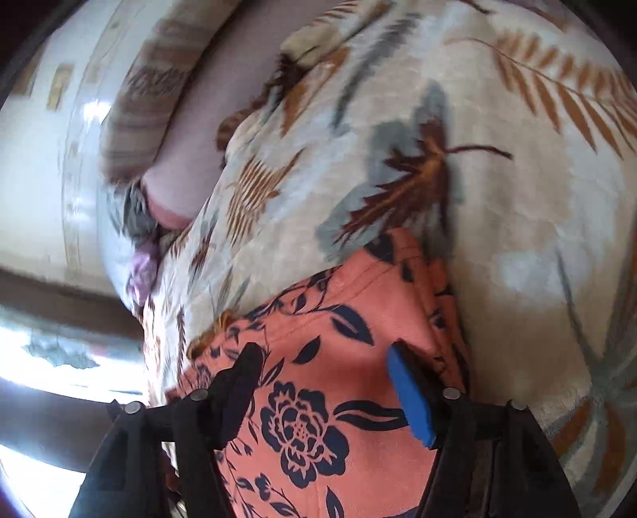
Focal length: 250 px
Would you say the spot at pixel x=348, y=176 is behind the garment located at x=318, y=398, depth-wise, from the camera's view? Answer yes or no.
Yes

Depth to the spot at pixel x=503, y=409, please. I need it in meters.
Roughly 0.062 m

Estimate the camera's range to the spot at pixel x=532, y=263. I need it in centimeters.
Roughly 7.8 cm

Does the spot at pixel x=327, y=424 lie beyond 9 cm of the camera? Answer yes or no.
Yes

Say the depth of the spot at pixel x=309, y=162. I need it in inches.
Roughly 8.6 in

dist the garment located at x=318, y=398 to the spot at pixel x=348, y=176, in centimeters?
Roughly 15.5 cm

